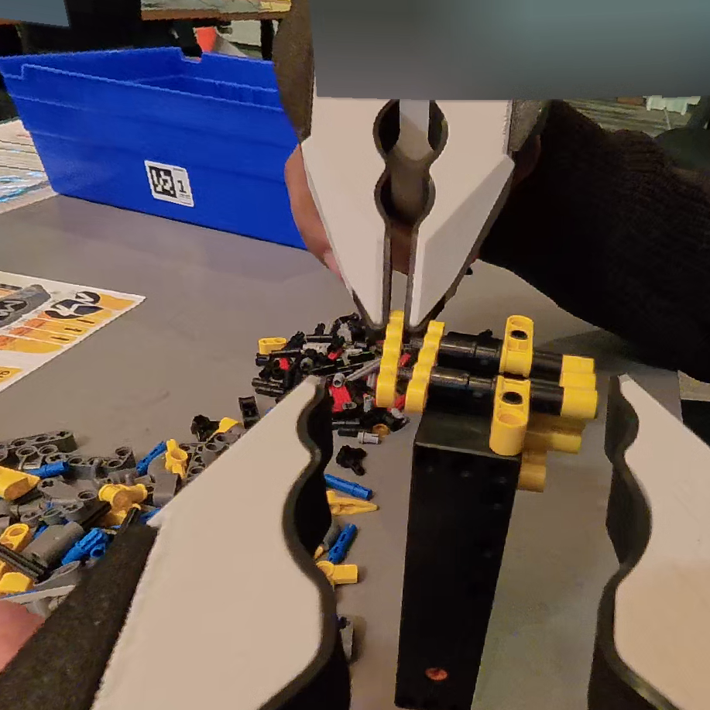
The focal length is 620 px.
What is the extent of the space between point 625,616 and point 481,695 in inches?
5.59

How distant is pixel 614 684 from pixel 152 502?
23.2 cm

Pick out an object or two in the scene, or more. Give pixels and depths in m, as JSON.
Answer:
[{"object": "grey table", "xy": [214, 279], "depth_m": 0.482}, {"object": "black block", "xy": [451, 568], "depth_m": 0.150}]

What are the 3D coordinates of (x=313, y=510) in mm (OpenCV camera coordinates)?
(-6, 26, 103)

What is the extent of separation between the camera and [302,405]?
124 mm

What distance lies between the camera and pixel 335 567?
22.8 cm

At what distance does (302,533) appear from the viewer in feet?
0.317

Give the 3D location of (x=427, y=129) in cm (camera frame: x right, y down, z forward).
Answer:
(2.6, -7.2, 21.4)

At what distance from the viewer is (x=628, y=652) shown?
6.4cm

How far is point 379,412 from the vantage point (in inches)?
12.68

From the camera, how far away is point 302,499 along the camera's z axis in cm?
9.9

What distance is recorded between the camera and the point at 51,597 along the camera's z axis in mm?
218

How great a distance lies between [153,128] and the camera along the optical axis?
0.543 meters
